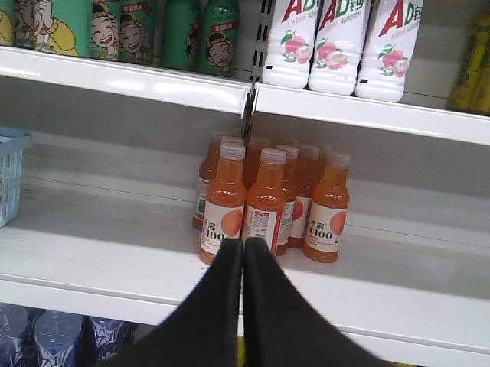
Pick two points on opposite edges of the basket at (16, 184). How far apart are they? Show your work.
Real size ≈ 14.7 cm
Edges: (16, 129), (16, 215)
Apparent size = 215 − 129 = 86 px
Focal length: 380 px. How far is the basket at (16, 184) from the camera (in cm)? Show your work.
Depth = focal length × real size / apparent size = 380 × 14.7 / 86 = 65.0 cm
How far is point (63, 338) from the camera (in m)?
0.616
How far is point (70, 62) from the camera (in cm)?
42.6
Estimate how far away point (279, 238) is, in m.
0.659
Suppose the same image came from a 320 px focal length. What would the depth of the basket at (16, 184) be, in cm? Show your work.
Depth = focal length × real size / apparent size = 320 × 14.7 / 86 = 54.7 cm
